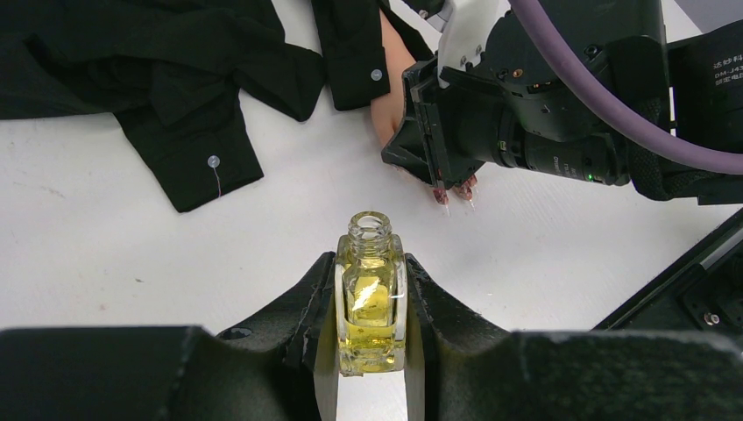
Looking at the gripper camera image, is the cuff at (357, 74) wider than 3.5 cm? yes
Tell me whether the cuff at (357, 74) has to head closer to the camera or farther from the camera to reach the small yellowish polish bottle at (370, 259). closer
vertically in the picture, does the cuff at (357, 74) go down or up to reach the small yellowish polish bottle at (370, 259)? down
